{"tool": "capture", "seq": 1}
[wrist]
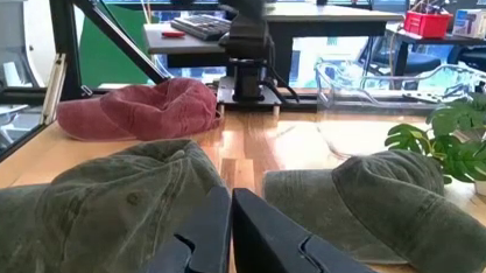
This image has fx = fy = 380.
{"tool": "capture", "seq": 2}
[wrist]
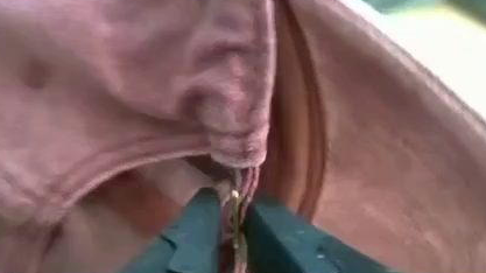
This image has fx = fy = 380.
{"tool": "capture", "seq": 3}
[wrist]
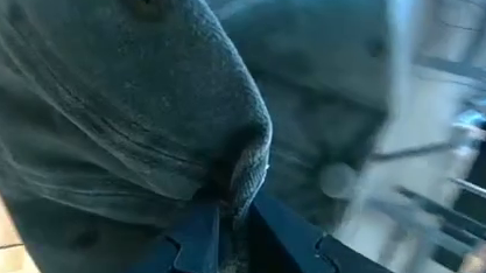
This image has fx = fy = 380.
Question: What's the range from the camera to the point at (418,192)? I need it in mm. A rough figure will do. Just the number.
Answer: 3638

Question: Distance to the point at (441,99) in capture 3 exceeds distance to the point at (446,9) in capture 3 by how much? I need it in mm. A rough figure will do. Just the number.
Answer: 611

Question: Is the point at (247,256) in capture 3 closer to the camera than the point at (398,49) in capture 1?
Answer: Yes

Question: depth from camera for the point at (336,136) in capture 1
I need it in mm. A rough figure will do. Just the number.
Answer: 662

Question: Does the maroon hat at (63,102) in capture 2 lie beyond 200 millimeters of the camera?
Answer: No

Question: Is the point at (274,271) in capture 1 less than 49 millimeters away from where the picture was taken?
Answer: No

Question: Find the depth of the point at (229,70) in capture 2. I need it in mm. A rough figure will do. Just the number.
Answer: 104

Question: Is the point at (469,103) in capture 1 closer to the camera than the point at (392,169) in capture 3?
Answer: Yes

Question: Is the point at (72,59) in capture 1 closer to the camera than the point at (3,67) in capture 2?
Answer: No

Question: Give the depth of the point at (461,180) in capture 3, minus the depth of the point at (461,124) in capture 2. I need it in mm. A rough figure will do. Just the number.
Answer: 3614

